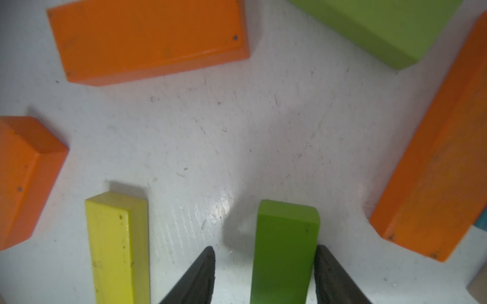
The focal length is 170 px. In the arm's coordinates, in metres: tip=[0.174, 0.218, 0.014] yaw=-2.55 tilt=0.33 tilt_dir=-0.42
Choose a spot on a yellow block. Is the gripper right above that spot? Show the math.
Yellow block: pixel (116, 250)
Going straight down, the gripper lands at: (260, 254)
Offset right in the image ≈ -0.084 m
Offset up in the image ≈ -0.003 m
Image right, in the arm's axes = (cos(yaw), sin(yaw)) = (cos(-2.55), sin(-2.55)) = (-0.830, -0.558)
Image up, in the arm's axes = (-sin(yaw), cos(yaw)) = (0.558, -0.830)
Move = offset right × image right + offset up × image up = -0.084 × (-0.830, -0.558) + (-0.003) × (0.558, -0.830) = (0.068, 0.049) m
Target = tip + move = (0.174, 0.218) + (0.068, 0.049) = (0.242, 0.267) m
Length of the move = √(0.068² + 0.049²) = 0.084 m
Lined up (within 0.02 m)? 0.084 ≥ 0.02, so no
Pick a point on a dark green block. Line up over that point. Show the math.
Dark green block: pixel (286, 250)
Going straight down, the gripper lands at: (260, 254)
Offset right in the image ≈ 0.014 m
Offset up in the image ≈ 0.010 m
Image right, in the arm's axes = (cos(yaw), sin(yaw)) = (cos(-2.55), sin(-2.55)) = (-0.830, -0.558)
Image up, in the arm's axes = (-sin(yaw), cos(yaw)) = (0.558, -0.830)
Move = offset right × image right + offset up × image up = 0.014 × (-0.830, -0.558) + 0.010 × (0.558, -0.830) = (-0.006, -0.016) m
Target = tip + move = (0.174, 0.218) + (-0.006, -0.016) = (0.168, 0.202) m
Length of the move = √((-0.006)² + (-0.016)²) = 0.017 m
Lined up to begin with (within 0.02 m)? 0.017 < 0.02, so yes
